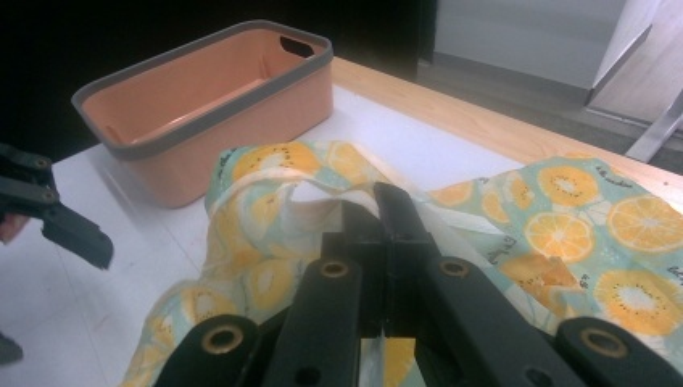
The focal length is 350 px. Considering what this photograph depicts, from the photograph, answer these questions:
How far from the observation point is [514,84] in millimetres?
1604

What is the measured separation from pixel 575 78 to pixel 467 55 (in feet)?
1.56

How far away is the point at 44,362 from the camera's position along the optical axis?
0.27 metres

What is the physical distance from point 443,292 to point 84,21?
730 millimetres

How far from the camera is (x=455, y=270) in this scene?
0.238ft

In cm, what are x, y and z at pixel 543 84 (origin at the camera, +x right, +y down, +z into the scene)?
(89.0, -47.6, 152.7)

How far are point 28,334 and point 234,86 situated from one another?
0.38 m

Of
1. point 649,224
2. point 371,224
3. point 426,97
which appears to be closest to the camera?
point 371,224

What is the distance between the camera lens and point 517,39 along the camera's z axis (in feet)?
4.90

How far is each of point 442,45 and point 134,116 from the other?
1.64 meters

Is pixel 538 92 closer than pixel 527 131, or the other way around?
pixel 527 131

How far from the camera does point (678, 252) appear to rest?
253mm

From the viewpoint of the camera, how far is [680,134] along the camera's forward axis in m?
1.24

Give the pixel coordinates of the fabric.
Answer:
[322,194]

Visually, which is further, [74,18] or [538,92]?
[538,92]

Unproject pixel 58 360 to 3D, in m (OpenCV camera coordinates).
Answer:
(-0.214, 0.127, 0.264)

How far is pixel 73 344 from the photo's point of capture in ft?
0.89

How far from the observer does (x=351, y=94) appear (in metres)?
0.49
